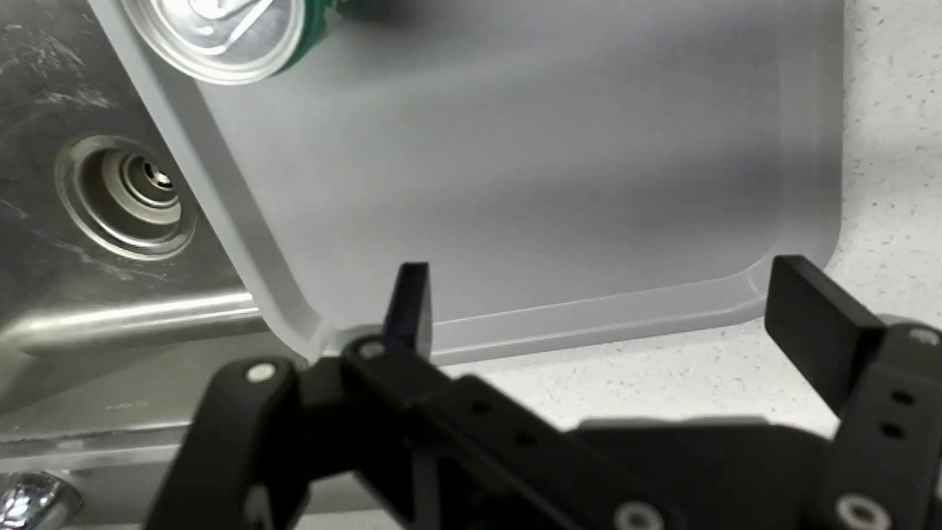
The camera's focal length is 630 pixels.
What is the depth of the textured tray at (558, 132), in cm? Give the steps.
Physical span ≈ 31.2 cm
Edges: (164, 135), (841, 135)
Span in the image = 841 - 164 = 677 px
Depth = focal length × physical span / span in the image = 630 × 31.2 / 677 = 29.0 cm
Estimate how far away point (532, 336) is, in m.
0.35
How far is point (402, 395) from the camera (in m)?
0.10
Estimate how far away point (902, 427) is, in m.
0.08
